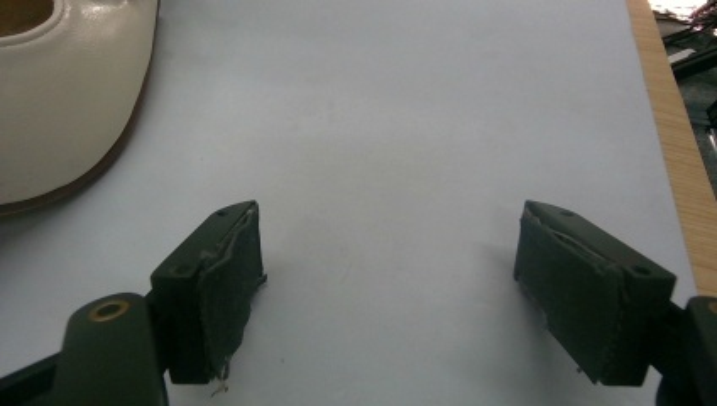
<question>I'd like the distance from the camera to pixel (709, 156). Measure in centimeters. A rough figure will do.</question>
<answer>The depth is 93 cm.</answer>
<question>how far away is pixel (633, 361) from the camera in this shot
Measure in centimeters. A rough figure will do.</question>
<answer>I'd say 6 cm.</answer>
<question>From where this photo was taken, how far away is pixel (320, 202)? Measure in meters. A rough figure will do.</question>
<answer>Looks like 0.12 m.</answer>
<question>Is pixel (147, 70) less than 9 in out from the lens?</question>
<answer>yes</answer>
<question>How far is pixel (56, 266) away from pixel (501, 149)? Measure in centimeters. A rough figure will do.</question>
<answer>Best guess: 14 cm.</answer>
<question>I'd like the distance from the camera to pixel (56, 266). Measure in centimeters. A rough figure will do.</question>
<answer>9 cm or so.</answer>
